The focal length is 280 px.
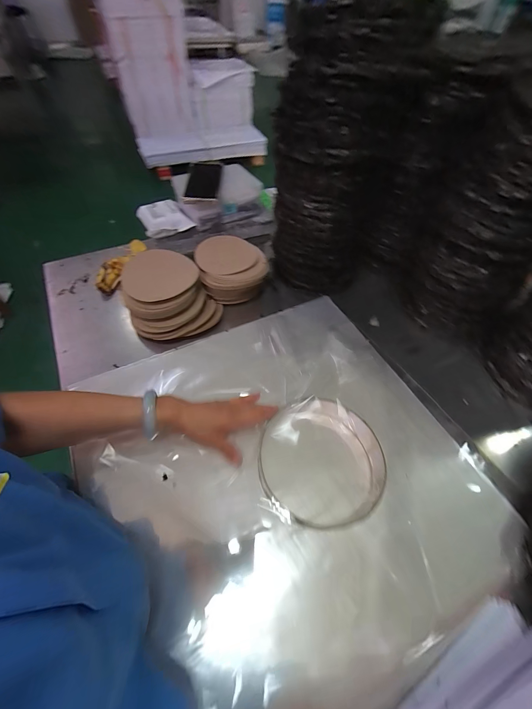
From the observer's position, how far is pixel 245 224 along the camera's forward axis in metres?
0.690

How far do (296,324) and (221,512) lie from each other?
0.368 metres

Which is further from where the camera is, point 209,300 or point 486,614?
point 209,300

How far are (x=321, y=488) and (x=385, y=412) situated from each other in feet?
0.600

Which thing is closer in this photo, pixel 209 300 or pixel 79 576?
pixel 79 576

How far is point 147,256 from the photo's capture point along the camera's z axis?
1.986 ft

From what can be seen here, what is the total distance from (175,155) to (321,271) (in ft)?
7.148

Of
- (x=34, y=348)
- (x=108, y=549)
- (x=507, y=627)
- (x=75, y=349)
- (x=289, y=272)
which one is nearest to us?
(x=108, y=549)

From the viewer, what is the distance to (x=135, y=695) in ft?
0.724

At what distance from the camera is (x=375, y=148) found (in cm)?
44.6

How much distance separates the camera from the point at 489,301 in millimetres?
568

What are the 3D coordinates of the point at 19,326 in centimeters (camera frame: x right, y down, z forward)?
(-120.1, -13.7, 136.4)

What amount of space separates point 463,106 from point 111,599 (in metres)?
0.810

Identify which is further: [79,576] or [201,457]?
[201,457]

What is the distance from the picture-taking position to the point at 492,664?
32.6 cm

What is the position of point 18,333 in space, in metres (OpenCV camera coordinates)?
(-1.185, -0.101, 1.343)

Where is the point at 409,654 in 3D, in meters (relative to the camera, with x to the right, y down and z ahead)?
(0.168, 0.353, 0.330)

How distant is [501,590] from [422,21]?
77.3 cm

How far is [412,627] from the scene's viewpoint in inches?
13.49

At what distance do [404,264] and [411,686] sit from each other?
72.2 cm

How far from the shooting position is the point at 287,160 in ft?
1.548

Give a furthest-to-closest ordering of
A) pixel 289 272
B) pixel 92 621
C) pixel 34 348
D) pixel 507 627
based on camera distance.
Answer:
1. pixel 34 348
2. pixel 289 272
3. pixel 507 627
4. pixel 92 621

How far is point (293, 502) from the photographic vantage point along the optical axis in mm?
411
